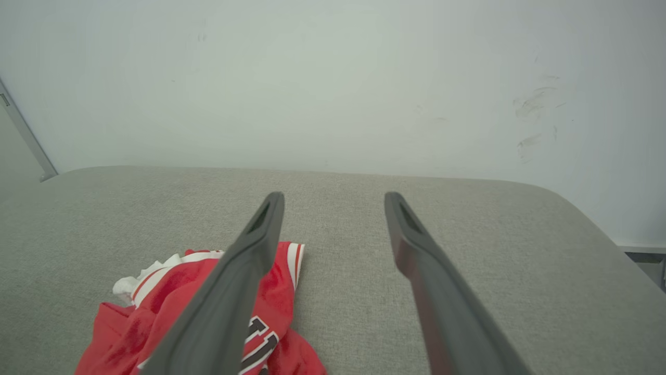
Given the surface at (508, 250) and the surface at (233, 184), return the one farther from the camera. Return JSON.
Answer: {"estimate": "surface at (233, 184)"}
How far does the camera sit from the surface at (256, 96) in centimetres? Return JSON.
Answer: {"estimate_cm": 61.0}
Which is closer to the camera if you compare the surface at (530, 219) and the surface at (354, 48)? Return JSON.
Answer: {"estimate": "surface at (530, 219)"}
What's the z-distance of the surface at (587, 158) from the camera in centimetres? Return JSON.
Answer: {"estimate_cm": 56.7}
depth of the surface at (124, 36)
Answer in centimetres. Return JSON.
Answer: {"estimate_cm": 57.9}
